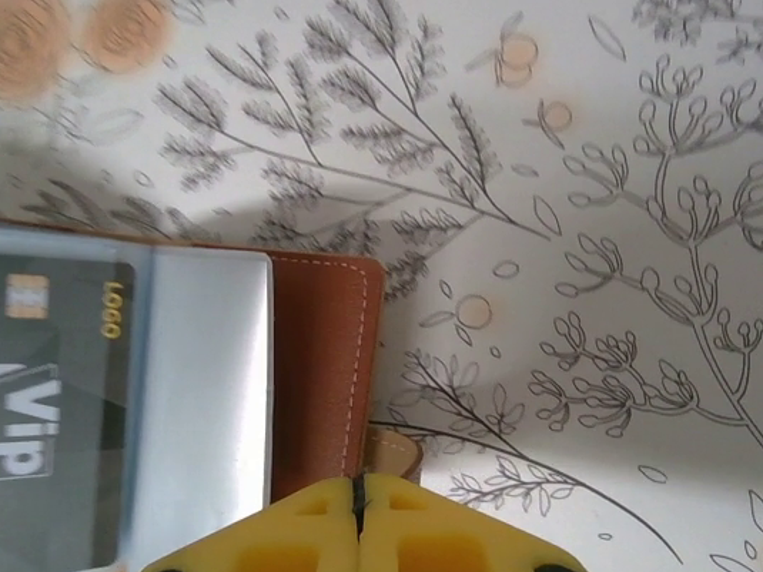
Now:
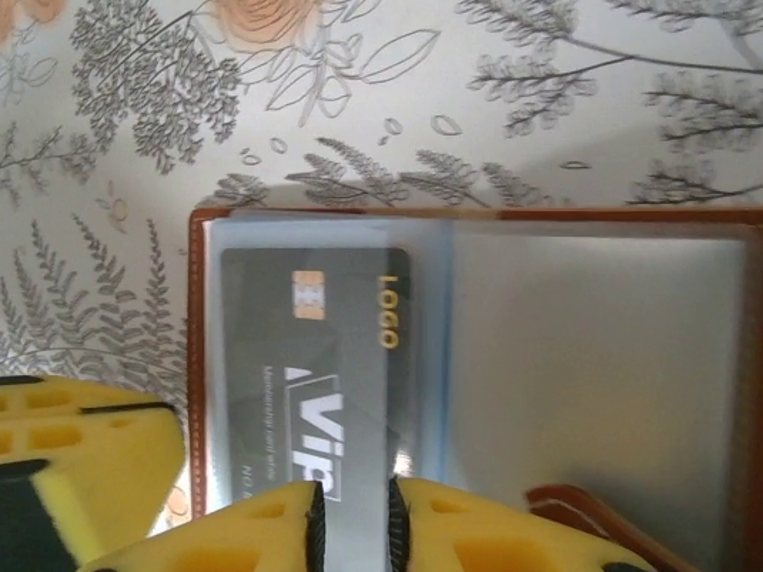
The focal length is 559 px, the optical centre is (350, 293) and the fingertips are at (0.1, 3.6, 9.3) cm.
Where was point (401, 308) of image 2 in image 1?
[124, 308]
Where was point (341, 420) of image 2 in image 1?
[57, 402]
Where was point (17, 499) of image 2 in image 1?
out of view
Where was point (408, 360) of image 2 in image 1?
[127, 346]
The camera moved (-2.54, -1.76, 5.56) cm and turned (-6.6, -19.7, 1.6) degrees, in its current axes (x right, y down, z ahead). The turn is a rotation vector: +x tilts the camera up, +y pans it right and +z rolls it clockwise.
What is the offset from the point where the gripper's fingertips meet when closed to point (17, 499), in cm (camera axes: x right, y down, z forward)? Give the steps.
Match in image 1: out of view, so can't triangulate
Estimated depth ≈ 10.2 cm
Right of the camera = (x − centre x) × depth / focal length = (17 − 350) × 10.2 / 559 = -6.1 cm
Down from the camera = (y − centre y) × depth / focal length = (499 − 293) × 10.2 / 559 = 3.8 cm
Offset = (right, down, depth) − fingertips = (-6.1, 3.8, 10.2) − (0.1, 3.6, 9.3) = (-6.2, 0.2, 0.9) cm
Would closing now pinch that exact spot? no
